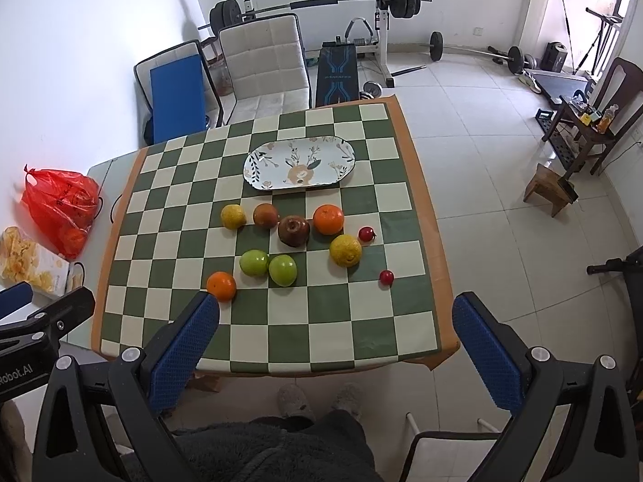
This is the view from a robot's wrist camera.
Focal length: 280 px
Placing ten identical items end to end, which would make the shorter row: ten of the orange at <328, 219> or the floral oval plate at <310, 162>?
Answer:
the orange
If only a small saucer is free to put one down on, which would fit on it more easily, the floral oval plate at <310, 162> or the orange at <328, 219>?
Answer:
the orange
